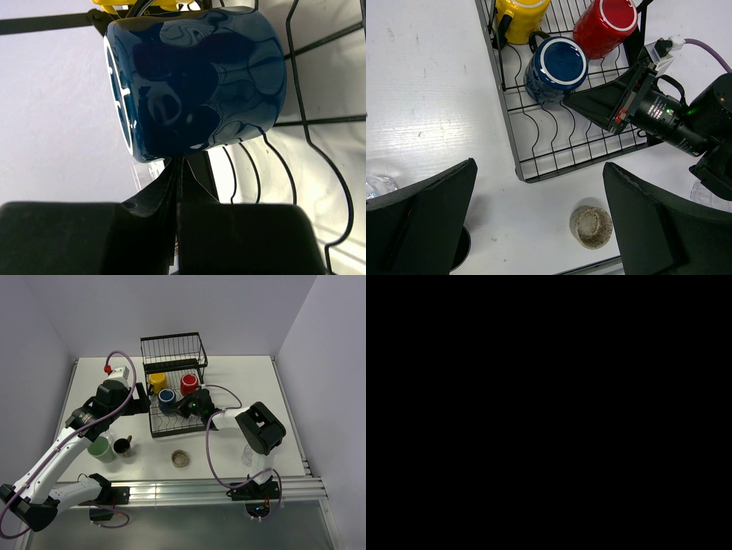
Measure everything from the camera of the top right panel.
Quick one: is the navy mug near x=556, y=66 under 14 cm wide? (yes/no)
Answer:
yes
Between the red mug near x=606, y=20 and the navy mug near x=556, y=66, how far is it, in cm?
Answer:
I'd say 11.8 cm.
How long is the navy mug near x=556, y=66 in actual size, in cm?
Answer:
Probably 11.4 cm.
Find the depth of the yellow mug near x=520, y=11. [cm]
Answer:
Roughly 31.3 cm.
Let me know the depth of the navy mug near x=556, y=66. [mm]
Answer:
That's 326 mm.
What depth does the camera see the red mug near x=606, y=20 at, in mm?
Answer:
I'd say 352 mm.
